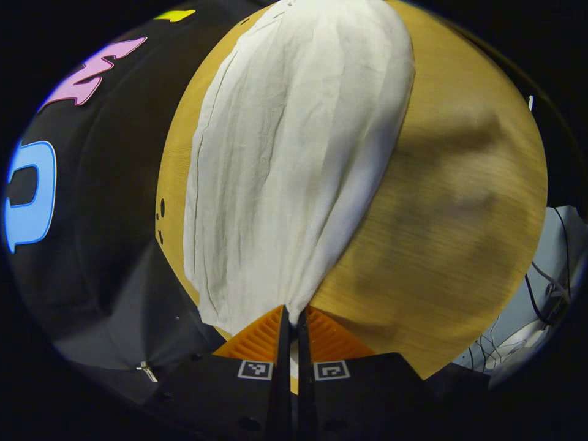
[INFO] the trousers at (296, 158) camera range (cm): 14.4
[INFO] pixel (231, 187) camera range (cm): 19.9
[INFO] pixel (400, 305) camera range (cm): 9.8
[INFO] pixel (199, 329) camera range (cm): 49.5
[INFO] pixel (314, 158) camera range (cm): 13.5
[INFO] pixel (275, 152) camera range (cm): 16.2
